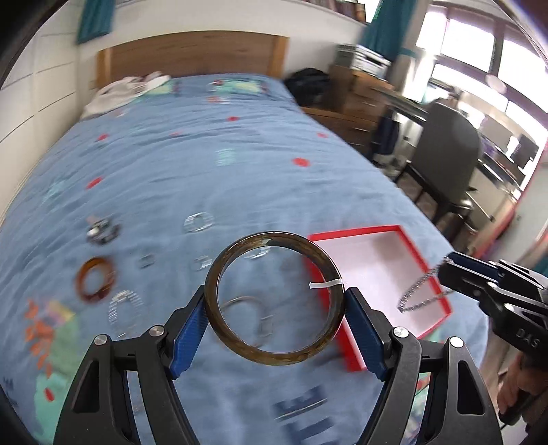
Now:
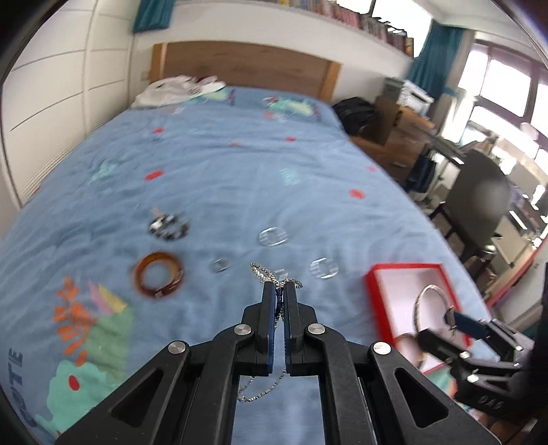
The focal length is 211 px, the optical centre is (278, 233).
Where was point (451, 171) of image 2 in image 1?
[415, 130]
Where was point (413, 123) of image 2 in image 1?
[370, 86]
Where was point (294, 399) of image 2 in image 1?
[225, 396]
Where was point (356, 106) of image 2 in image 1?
[308, 77]
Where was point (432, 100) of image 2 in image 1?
[388, 63]
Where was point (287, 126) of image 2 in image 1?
[231, 107]
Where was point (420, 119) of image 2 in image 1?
[377, 82]
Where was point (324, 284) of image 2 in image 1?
[253, 266]
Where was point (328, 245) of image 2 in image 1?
[261, 221]
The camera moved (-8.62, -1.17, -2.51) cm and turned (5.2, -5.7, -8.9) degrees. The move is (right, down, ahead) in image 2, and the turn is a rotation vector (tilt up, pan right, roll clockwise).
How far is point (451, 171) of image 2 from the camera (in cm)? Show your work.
Match in image 1: (415, 130)
Lens distortion: too large to triangulate
Depth by eye ≈ 139.7 cm
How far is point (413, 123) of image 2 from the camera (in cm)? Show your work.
Match in image 1: (370, 86)
Lens distortion: too large to triangulate
Depth by eye ≈ 132.2 cm
